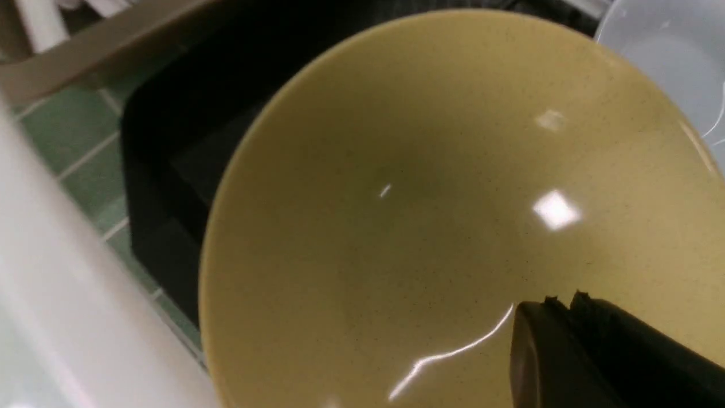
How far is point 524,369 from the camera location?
0.107 metres

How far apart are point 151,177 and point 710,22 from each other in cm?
34.2

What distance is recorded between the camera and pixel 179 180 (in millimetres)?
283

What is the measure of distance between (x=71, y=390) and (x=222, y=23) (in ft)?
0.673

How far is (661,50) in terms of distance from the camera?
321 mm

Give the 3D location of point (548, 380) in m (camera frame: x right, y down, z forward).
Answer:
(0.031, 0.030, 0.087)

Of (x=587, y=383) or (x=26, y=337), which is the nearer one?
(x=587, y=383)

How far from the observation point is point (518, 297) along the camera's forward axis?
23.0cm

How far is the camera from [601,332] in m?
0.100

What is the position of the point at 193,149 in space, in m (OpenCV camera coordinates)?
(-0.093, -0.030, 0.285)

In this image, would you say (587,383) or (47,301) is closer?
(587,383)

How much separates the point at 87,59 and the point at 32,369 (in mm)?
152

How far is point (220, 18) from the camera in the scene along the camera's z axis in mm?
290

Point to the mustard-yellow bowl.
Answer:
(397, 199)

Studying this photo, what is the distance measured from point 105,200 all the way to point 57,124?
50mm

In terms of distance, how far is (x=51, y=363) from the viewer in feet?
0.830

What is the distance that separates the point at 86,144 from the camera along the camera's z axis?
27.9cm

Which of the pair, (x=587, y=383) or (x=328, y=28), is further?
(x=328, y=28)
